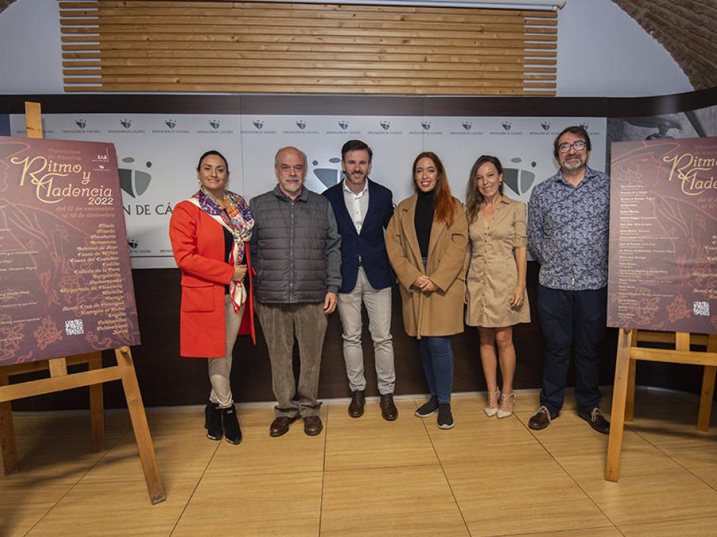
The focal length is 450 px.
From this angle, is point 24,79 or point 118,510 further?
point 24,79

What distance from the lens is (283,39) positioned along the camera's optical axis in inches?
138

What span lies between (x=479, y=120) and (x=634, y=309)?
74.9 inches

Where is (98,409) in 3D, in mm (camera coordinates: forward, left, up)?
(2922, 1698, -922)

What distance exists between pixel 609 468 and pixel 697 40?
10.6ft

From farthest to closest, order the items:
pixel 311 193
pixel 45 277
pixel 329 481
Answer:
pixel 311 193
pixel 329 481
pixel 45 277

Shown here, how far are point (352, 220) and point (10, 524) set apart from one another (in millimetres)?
2484

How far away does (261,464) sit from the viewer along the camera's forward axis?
8.84 ft

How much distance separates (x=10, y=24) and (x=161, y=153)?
152 centimetres

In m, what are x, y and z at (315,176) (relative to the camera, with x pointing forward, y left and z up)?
(3.52, 0.33, 0.72)

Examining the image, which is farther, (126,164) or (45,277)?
(126,164)

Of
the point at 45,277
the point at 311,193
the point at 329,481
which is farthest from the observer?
the point at 311,193

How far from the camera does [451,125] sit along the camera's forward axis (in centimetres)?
358

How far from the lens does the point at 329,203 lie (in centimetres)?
310

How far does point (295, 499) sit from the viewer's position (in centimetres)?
233

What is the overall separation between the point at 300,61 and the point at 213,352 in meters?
2.32

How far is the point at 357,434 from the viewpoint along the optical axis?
3051mm

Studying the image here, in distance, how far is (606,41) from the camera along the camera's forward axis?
12.3ft

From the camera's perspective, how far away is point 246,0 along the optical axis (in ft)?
11.3

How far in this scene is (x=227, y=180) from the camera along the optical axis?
3247 mm

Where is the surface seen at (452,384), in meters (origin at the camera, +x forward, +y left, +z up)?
(3.41, -0.71, -0.88)

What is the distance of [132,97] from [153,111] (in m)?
0.19

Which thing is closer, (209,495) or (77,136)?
(209,495)
